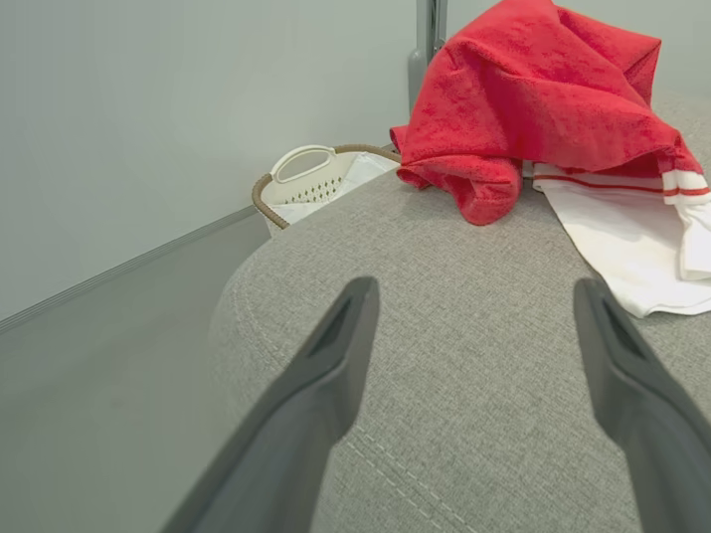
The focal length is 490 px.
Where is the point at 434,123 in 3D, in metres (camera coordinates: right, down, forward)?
(0.044, -0.080, 0.270)

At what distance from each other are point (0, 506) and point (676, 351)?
66.1 centimetres

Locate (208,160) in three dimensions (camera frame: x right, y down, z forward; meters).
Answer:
(-0.197, -0.146, 0.722)

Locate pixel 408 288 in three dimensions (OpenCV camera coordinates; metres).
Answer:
(0.029, 0.012, 0.258)

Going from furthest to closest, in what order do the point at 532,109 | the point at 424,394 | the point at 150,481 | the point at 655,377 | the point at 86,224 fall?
the point at 86,224, the point at 150,481, the point at 532,109, the point at 424,394, the point at 655,377

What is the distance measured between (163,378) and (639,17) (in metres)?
0.853

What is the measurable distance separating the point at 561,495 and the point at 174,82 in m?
0.641

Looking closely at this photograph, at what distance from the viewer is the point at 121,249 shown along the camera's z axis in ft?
2.306

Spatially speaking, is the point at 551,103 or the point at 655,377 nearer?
the point at 655,377

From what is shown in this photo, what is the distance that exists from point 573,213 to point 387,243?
11.4 centimetres

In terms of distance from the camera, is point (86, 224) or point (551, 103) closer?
point (551, 103)

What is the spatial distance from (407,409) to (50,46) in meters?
0.553

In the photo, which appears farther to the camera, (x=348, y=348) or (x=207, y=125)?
(x=207, y=125)

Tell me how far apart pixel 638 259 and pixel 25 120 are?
0.609 metres

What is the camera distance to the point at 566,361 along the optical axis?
0.208m

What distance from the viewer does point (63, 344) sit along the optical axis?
28.57 inches

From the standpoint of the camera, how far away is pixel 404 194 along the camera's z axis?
327 mm

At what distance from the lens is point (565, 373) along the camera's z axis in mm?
204

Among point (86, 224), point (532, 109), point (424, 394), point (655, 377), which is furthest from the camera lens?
point (86, 224)

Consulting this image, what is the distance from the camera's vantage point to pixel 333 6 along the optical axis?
0.736 meters

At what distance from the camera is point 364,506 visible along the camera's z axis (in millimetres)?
210

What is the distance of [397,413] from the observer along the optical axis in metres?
0.217

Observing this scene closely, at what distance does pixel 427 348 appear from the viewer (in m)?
0.231
